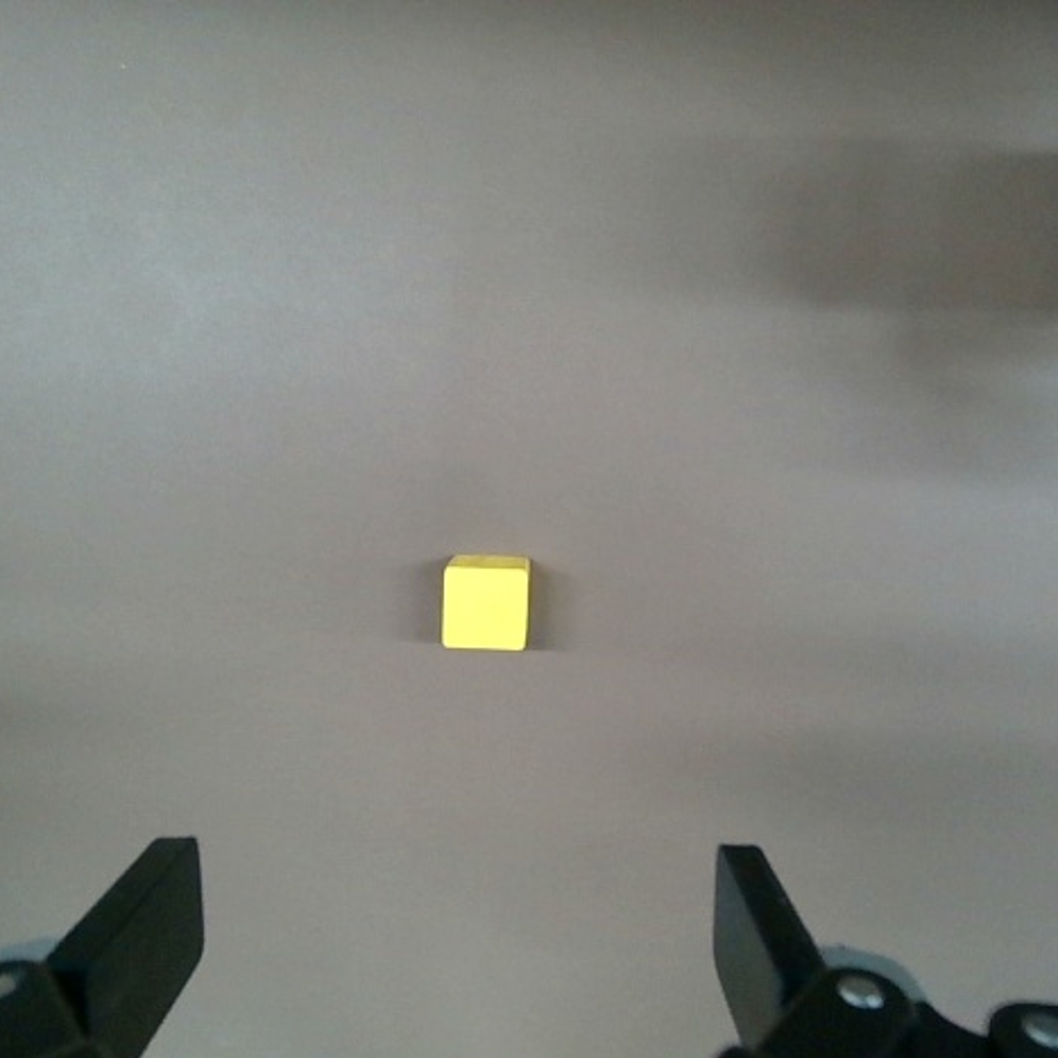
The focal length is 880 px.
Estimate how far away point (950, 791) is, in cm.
57.9
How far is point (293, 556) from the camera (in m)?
0.57
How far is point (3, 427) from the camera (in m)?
0.57
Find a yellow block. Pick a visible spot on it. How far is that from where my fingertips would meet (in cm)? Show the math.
Where the fingertips would meet: pixel (466, 866), depth ≈ 16.4 cm
Yellow block: pixel (485, 587), depth ≈ 51.6 cm
Ahead = object depth - fingertip depth = 51.6 - 16.4 = 35.2 cm
Right of the fingertips ≈ -1.2 cm
Down from the fingertips ≈ -3.6 cm
Straight-line distance = √(ahead² + right² + down²) = √(35.2² + (-1.2)² + (-3.6)²) = 35.4 cm
